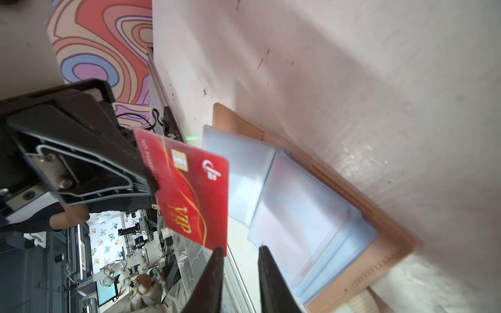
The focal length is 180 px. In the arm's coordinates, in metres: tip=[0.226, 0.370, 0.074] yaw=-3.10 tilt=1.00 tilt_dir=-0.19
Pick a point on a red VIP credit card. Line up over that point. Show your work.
Red VIP credit card: at (190, 190)
Where the gripper would land: (297, 222)
Offset right in the picture ≈ -0.025 m
Offset up in the picture ≈ 0.031 m
Picture right, in the arm's axes = (cos(yaw), sin(yaw)) = (cos(-3.10), sin(-3.10)) = (-0.999, -0.042)
Picture up, in the arm's axes = (-sin(yaw), cos(yaw)) = (0.042, -0.999)
Move = offset right × picture right + offset up × picture up = -0.025 × (-0.999, -0.042) + 0.031 × (0.042, -0.999) = (0.026, -0.030) m
New position = tip + move = (0.226, 0.370) + (0.026, -0.030) = (0.252, 0.340) m
Distance to move = √(0.026² + (-0.030)²) = 0.040 m
Already lined up (within 0.02 m)? 0.040 ≥ 0.02, so no
